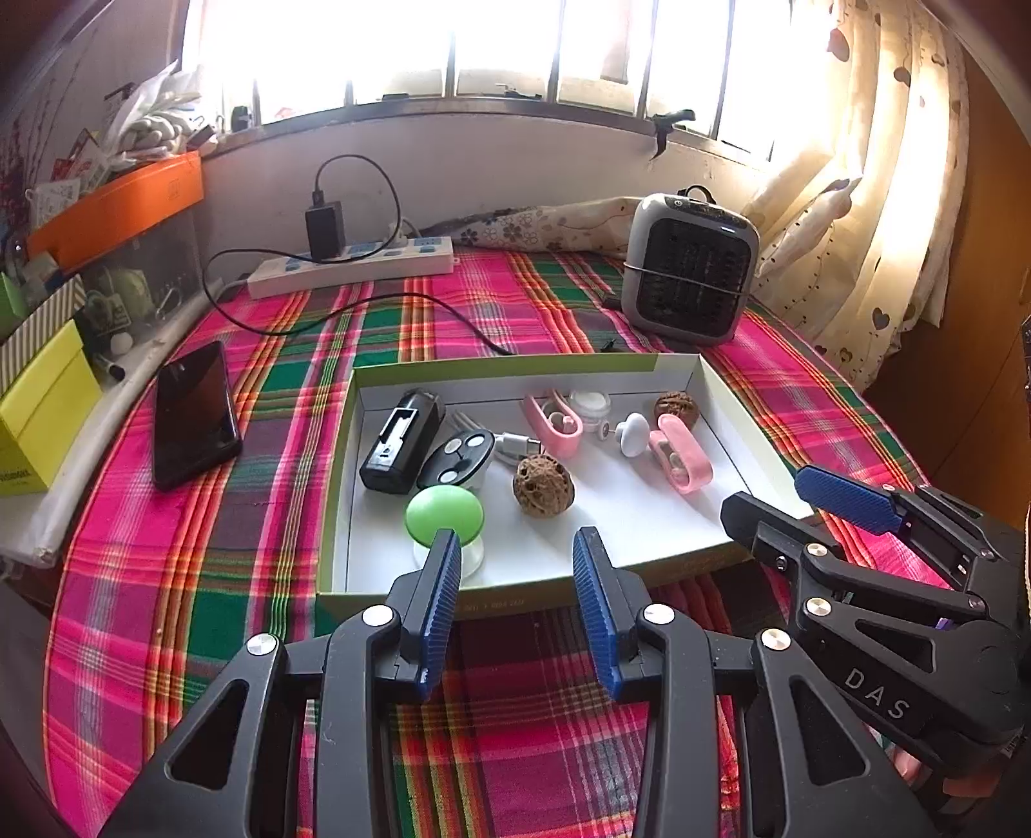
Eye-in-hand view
If a detector's box slid from the phone onto the black fob by mistake, did it slide right or left?
=> right
Scanning the photo from the right edge inward, does the phone show up later than the black fob?
=> yes
